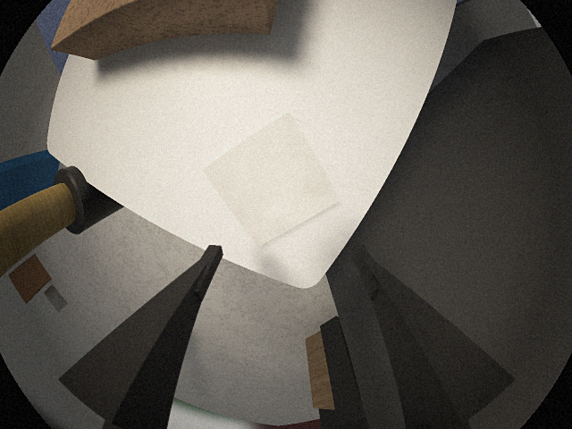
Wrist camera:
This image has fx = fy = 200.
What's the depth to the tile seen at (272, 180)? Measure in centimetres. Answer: 15.7cm
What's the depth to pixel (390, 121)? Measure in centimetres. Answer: 14.3cm
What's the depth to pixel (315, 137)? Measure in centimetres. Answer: 14.9cm
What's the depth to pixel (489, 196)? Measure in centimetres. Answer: 21.3cm
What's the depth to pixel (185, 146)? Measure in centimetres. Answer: 14.7cm
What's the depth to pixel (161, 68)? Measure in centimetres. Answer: 11.8cm
